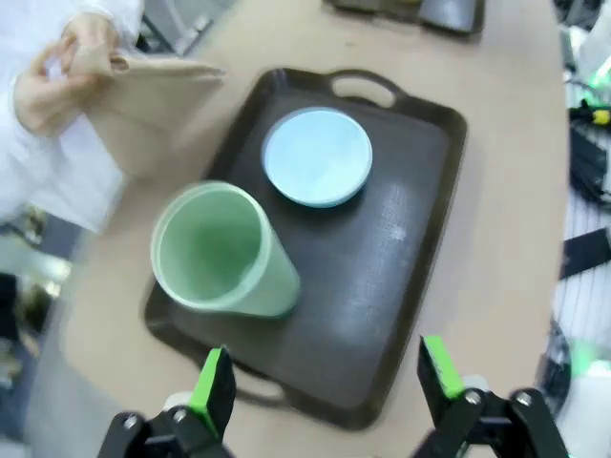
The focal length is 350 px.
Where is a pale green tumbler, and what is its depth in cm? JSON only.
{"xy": [220, 258], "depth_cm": 32.6}
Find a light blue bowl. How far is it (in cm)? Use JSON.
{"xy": [317, 150], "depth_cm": 36.3}
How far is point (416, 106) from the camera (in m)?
0.407
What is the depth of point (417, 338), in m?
0.338
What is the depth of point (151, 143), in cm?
40.9
